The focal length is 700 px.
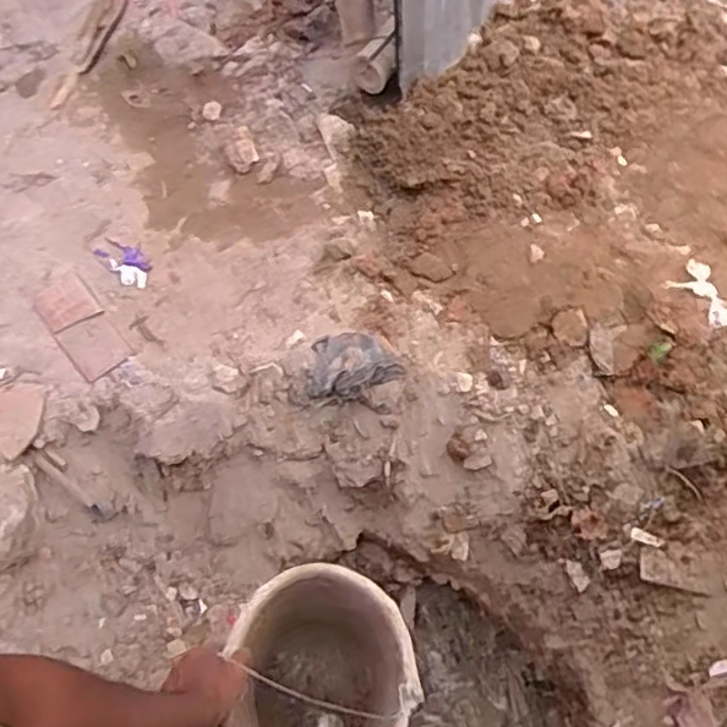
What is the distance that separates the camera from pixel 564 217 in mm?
1292

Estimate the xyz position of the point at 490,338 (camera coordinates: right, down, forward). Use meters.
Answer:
(0.221, -0.044, 1.210)

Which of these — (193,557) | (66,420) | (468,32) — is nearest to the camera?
(66,420)

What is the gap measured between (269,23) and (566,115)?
63.7 cm

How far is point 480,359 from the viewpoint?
1.201 meters

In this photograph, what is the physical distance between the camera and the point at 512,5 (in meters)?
1.478

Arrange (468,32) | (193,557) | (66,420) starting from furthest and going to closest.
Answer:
(468,32)
(193,557)
(66,420)

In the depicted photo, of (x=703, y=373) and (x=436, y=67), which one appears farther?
(x=436, y=67)

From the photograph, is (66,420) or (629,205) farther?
(629,205)

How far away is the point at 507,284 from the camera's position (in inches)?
49.09

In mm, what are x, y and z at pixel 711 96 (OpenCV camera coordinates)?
(700, -538, 1398)

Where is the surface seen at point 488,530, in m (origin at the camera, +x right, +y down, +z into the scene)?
(0.228, 0.304, 1.265)

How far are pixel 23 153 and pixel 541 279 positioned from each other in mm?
1001

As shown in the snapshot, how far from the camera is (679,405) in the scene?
117.1cm

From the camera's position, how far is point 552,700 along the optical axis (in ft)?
4.461

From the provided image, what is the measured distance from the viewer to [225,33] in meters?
1.450

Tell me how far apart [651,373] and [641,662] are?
0.499 meters

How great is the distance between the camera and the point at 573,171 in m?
1.320

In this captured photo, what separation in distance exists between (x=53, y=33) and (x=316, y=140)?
60.1cm

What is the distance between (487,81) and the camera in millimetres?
1389

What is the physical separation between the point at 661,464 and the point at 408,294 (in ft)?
1.688

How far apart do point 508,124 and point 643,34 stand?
410mm
